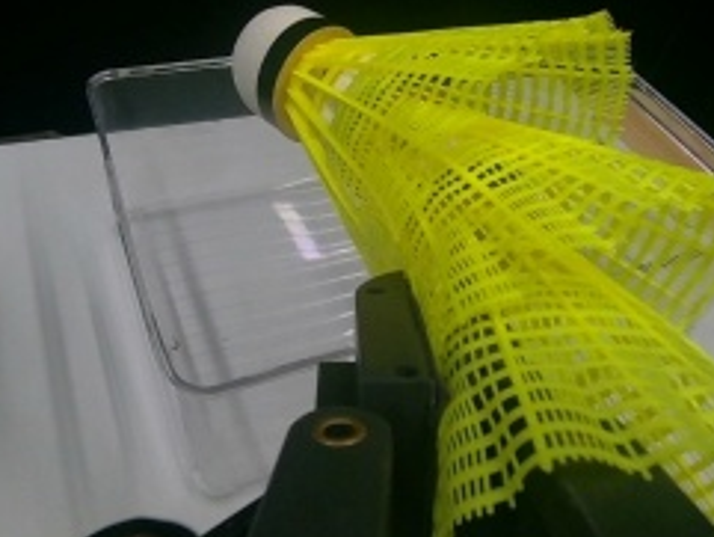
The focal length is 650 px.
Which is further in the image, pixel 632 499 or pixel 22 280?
pixel 22 280

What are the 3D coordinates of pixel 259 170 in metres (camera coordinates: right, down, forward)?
(-0.053, -0.053, 0.350)

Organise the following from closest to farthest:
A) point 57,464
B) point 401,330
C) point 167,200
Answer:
point 401,330, point 57,464, point 167,200

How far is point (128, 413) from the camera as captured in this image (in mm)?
248

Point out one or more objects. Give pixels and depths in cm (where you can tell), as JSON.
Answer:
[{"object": "shuttlecock", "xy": [508, 241]}, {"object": "tray", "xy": [182, 286], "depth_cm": 29.1}]

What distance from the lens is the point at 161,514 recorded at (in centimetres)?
22.4

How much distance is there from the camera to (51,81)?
75.6 cm

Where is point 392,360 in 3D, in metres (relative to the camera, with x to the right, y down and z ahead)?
(0.005, 0.012, 0.082)

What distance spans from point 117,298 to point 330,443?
0.24 metres

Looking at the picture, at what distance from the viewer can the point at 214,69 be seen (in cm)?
27.6

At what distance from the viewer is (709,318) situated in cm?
32.5

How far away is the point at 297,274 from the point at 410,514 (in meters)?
0.23

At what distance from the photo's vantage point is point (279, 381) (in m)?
0.18

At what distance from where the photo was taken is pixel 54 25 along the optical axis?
0.69 meters

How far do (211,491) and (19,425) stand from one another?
0.252 feet

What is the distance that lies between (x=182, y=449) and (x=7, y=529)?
6.2cm

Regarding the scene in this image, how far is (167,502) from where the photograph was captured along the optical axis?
0.23 m

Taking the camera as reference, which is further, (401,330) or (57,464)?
(57,464)
